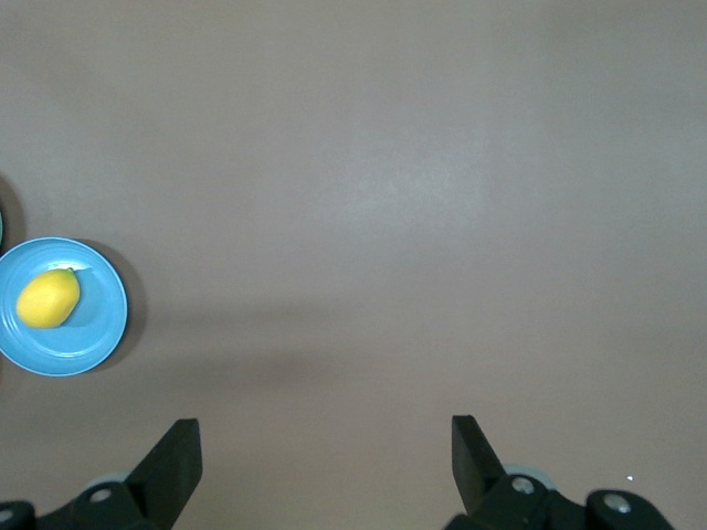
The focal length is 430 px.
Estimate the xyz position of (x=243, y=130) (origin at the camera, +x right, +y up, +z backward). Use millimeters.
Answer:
(-159, 192, -603)

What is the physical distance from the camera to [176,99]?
597mm

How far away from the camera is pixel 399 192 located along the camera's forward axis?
61.6cm

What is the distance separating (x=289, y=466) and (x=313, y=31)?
2.084ft

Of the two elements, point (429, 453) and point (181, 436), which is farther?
point (429, 453)

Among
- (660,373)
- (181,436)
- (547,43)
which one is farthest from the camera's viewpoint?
(660,373)

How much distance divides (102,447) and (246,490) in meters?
0.225

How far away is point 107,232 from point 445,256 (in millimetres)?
488

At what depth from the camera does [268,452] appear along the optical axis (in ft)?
2.101

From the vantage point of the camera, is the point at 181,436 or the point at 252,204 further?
the point at 252,204

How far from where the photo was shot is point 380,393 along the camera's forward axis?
638 millimetres

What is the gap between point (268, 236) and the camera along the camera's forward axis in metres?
0.616

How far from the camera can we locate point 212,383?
0.630 meters

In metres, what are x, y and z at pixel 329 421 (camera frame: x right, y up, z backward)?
(-0.040, -0.232, -0.639)

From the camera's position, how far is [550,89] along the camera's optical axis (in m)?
0.610

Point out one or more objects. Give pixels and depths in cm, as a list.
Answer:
- lemon (49, 298): 55.5 cm

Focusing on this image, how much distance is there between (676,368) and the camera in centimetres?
64.8

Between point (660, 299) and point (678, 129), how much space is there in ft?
0.826
